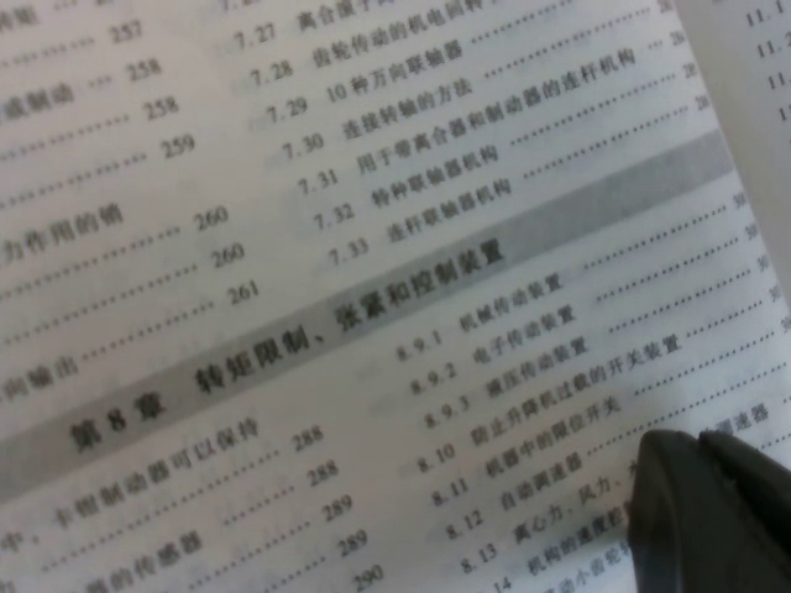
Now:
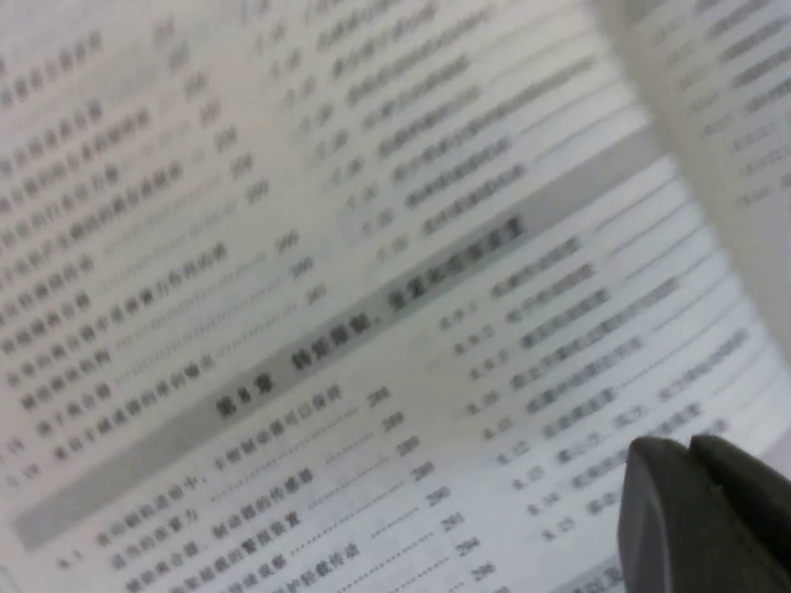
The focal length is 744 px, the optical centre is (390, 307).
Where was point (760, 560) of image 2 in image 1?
on the gripper
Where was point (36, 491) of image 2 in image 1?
out of view
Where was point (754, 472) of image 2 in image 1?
on the gripper
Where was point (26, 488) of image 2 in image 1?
out of view
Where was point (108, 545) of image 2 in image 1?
out of view
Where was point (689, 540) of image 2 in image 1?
on the gripper
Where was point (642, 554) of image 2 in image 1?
on the gripper
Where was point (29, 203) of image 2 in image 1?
out of view
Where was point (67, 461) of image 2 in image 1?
out of view
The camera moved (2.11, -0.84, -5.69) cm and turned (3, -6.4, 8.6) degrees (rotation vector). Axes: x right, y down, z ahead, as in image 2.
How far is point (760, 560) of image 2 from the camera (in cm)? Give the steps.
Match in image 1: it moves with the camera, so can't triangulate
Depth ~ 7.8 cm
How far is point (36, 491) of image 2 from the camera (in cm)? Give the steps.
Match in image 1: out of view, so can't triangulate
Depth ~ 15.8 cm
